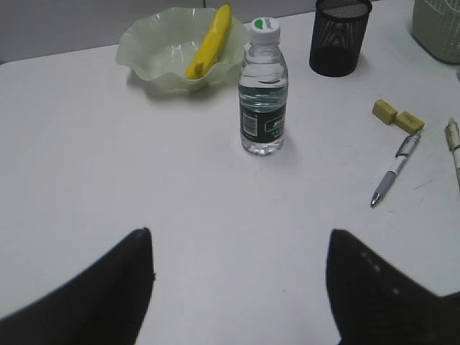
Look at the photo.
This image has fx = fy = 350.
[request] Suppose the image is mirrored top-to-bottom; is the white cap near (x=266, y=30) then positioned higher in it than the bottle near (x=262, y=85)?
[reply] no
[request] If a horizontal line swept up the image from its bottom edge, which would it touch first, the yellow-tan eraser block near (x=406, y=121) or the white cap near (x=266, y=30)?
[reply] the yellow-tan eraser block
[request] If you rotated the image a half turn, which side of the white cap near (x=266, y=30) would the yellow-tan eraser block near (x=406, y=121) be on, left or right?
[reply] left
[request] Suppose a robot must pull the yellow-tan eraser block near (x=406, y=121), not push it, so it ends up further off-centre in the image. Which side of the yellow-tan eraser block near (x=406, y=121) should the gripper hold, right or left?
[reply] right
